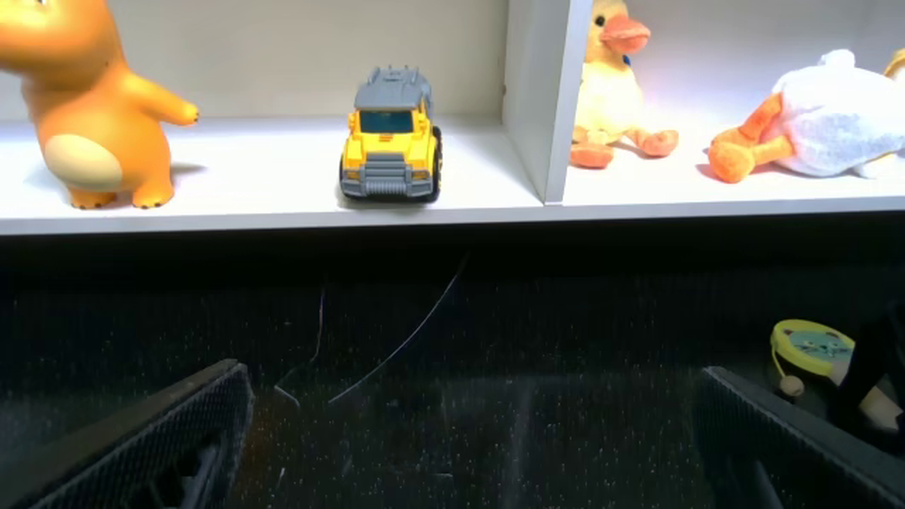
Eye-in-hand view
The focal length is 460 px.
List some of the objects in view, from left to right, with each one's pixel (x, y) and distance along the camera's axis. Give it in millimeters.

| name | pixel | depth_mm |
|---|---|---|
| orange dinosaur figurine | [99, 129] | 264 |
| yellow toy truck | [393, 149] | 273 |
| yellow duck plush toy | [610, 96] | 343 |
| white plush toy | [830, 118] | 302 |

